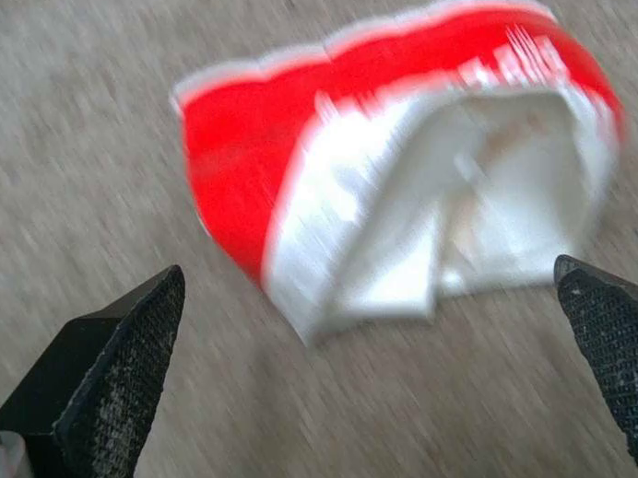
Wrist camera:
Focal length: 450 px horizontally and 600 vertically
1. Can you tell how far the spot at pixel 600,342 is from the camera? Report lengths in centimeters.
Roughly 10.1 cm from the viewpoint.
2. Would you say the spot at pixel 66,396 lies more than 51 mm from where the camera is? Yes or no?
yes
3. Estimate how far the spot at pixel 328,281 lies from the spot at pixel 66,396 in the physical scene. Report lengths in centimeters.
That's roughly 9.9 cm.
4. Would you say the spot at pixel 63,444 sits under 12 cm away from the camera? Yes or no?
yes
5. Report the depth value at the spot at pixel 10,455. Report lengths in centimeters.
6.8 cm from the camera.
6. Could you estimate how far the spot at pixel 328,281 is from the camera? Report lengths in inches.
That's 6.4 in.
